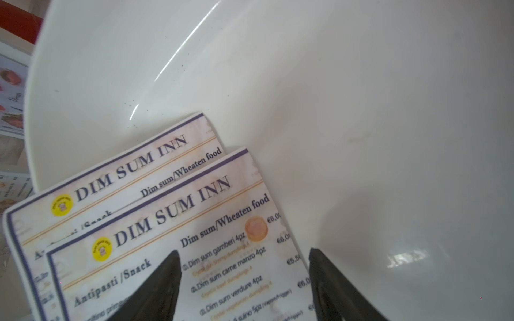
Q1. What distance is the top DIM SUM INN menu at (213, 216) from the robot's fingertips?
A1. 3.4 cm

